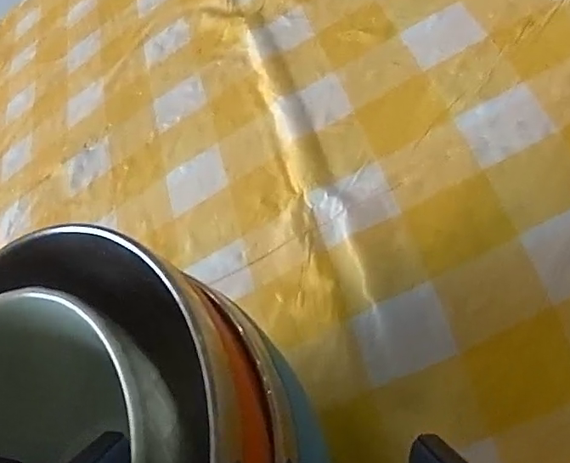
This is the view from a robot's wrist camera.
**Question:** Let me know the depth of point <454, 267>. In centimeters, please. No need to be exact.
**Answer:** Approximately 19 cm

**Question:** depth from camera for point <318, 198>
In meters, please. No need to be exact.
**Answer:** Approximately 0.23 m

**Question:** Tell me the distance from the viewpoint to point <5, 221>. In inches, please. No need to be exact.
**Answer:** Approximately 13 in

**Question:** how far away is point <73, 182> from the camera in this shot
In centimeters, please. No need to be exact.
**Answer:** Approximately 32 cm

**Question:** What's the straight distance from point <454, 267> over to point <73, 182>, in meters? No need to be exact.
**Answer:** Approximately 0.21 m

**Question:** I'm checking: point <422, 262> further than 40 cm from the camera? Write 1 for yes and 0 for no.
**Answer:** 0

